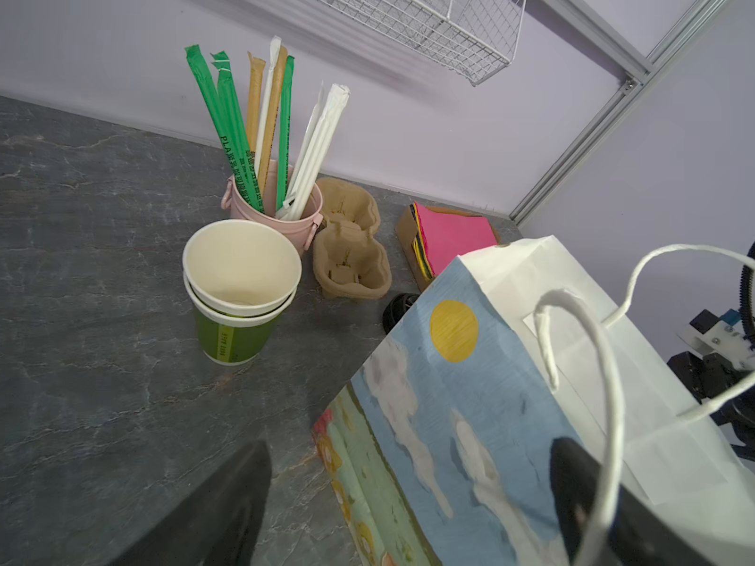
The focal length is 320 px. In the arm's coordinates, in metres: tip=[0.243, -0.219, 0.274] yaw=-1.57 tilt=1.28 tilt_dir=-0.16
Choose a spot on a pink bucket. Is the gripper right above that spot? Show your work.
Pink bucket: pixel (298, 230)
Going straight down, the gripper lands at: (247, 561)
Gap right in the image ≈ -0.044 m (measured parallel to the ground, though from here the point appears right of the landing spot)
Gap up in the image ≈ 0.250 m
Image right, in the arm's axes = (cos(yaw), sin(yaw)) = (cos(-1.57), sin(-1.57)) = (0.001, -1.000)
Image up, in the arm's axes = (-sin(yaw), cos(yaw)) = (1.000, 0.001)
Move = gap right × image right + gap up × image up = -0.044 × (0.001, -1.000) + 0.250 × (1.000, 0.001) = (0.250, 0.044) m
Goal = tip + move = (0.243, -0.219) + (0.250, 0.044) = (0.493, -0.175) m
Distance to move = √(0.250² + 0.044²) = 0.254 m
Lined up (within 0.02 m)? 0.254 ≥ 0.02, so no
